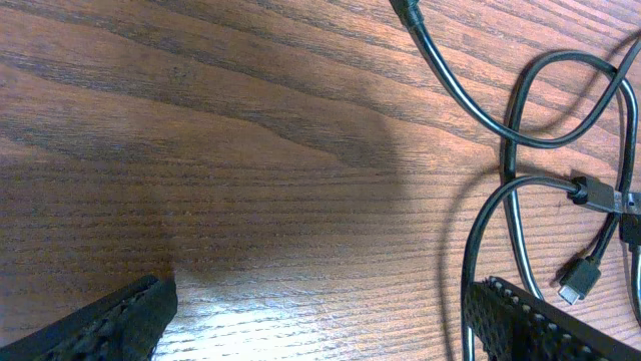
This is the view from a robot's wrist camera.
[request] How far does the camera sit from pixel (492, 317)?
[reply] 7.9 cm from the camera.
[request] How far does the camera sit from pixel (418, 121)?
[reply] 13.4 cm from the camera.
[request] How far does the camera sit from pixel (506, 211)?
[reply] 15.4 cm from the camera.
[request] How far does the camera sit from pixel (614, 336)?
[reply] 19.3 cm from the camera.
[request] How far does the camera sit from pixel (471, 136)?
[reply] 14.5 cm from the camera.
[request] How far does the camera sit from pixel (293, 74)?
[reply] 11.3 cm from the camera.
